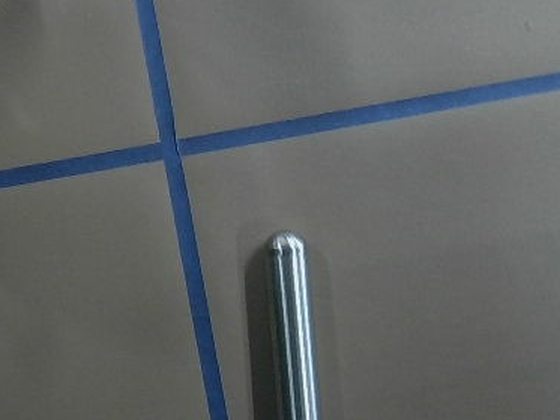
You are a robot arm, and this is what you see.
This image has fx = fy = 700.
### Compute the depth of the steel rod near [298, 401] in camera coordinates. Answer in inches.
The camera is 14.9 inches from the steel rod near [298, 401].

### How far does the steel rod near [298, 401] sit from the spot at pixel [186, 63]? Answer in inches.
Straight line: 7.6 inches.

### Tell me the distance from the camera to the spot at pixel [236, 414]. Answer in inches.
I'd say 15.4 inches.

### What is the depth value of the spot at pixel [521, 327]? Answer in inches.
About 16.1 inches.

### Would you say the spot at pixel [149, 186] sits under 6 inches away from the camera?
no

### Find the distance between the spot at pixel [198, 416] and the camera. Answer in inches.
Its depth is about 15.3 inches.

